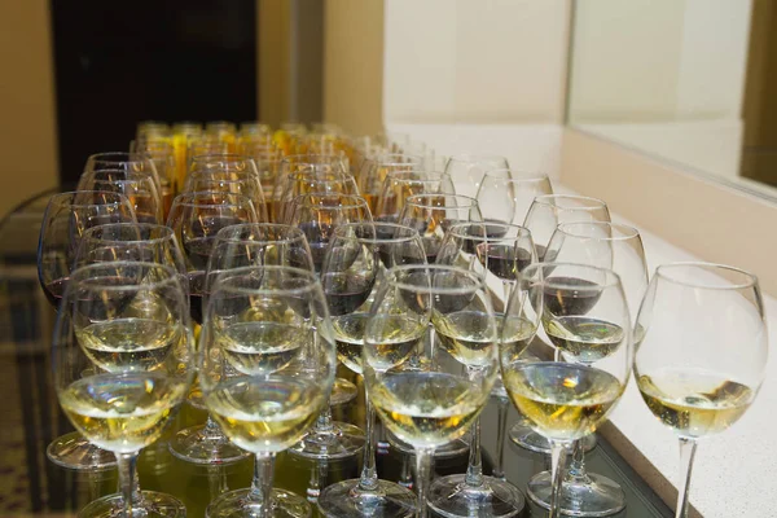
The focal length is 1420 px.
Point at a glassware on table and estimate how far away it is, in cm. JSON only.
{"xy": [56, 281], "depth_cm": 109.2}
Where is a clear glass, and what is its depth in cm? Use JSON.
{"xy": [510, 194], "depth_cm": 128.3}
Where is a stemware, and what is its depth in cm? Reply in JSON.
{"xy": [320, 238], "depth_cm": 109.0}
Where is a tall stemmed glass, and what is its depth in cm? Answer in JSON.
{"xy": [635, 285], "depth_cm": 103.9}
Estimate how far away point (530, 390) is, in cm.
88.7
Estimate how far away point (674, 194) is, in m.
1.683
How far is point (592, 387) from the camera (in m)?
0.890
